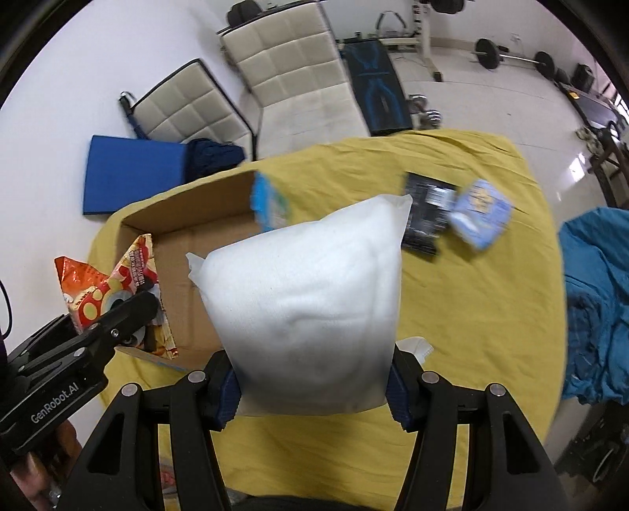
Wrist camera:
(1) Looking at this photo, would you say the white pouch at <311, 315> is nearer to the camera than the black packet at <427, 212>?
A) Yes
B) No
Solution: A
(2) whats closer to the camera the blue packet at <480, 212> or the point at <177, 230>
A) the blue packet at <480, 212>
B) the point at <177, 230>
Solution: A
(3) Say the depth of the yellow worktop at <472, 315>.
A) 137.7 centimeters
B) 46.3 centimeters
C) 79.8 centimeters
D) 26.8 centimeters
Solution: D
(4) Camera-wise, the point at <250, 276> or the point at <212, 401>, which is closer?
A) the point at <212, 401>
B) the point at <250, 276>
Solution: A
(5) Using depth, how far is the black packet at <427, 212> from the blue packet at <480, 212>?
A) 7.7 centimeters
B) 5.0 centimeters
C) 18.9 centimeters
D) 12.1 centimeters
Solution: A
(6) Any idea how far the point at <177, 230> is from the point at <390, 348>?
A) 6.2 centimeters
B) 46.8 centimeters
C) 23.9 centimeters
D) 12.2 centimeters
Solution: B
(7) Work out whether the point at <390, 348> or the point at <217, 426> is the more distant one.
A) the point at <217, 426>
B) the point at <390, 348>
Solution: B
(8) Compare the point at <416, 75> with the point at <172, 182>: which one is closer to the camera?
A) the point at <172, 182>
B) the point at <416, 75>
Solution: A
